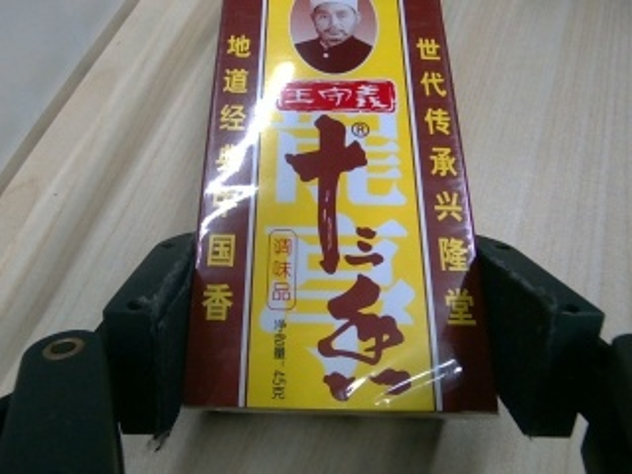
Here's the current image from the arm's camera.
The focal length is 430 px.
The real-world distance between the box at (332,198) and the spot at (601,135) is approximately 10.0cm.
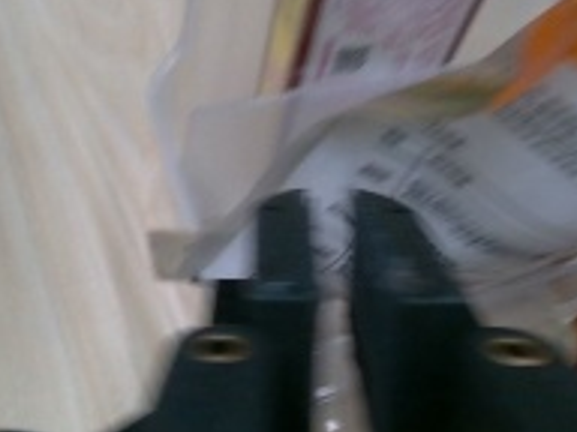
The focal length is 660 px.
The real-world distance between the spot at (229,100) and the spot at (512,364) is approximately 17.5cm.
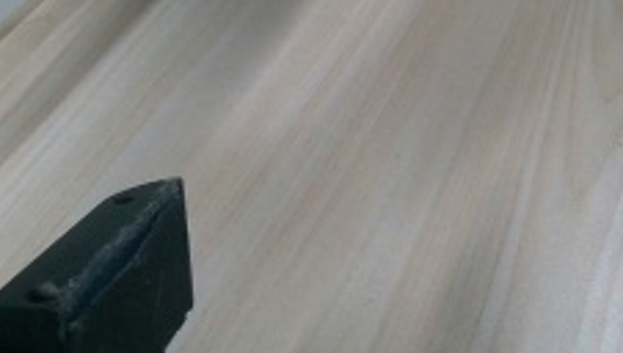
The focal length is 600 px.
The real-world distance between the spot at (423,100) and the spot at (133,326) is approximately 12.6cm.
